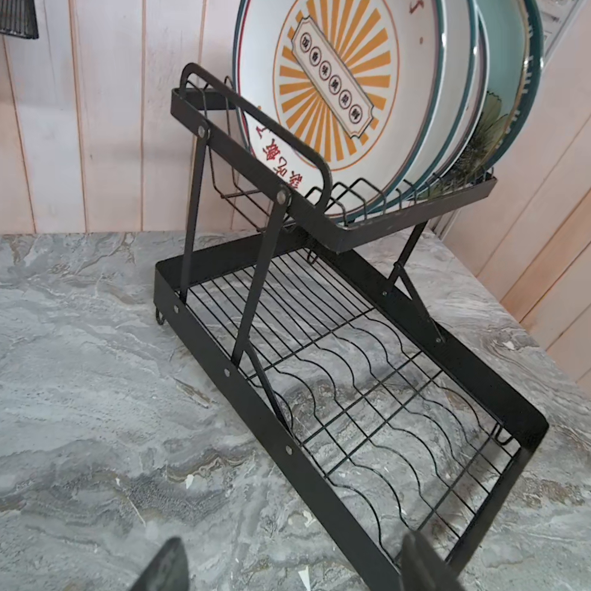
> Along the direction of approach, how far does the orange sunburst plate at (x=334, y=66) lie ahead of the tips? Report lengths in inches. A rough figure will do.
About 12 in along the axis.
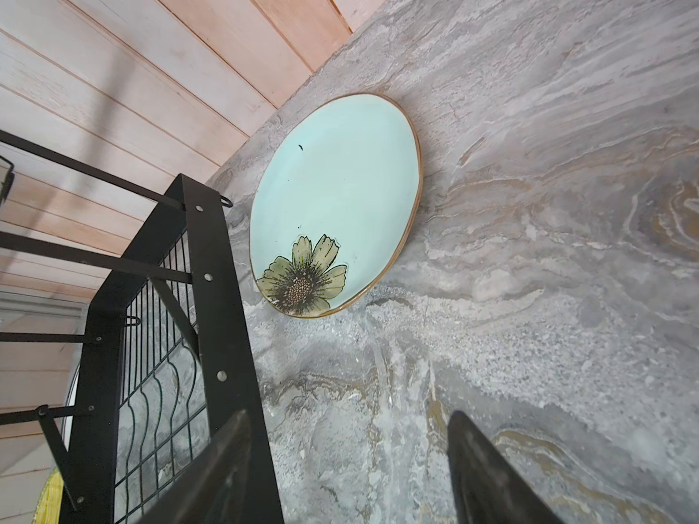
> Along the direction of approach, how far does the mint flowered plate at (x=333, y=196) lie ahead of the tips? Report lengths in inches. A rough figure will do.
About 9 in along the axis.
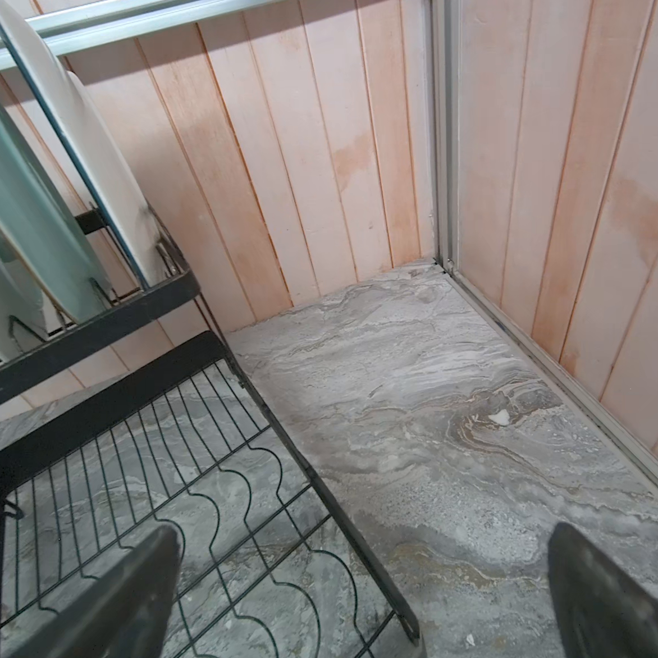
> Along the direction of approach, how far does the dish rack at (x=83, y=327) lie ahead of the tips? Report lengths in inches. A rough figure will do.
About 5 in along the axis.
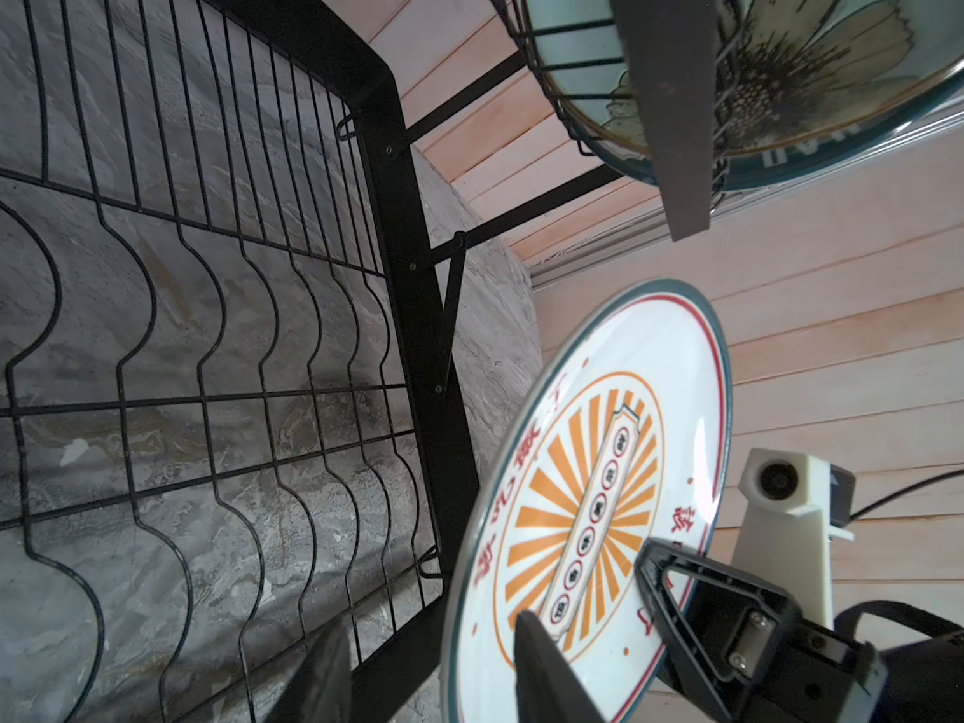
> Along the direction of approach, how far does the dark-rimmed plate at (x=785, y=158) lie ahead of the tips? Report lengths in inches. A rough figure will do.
About 6 in along the axis.
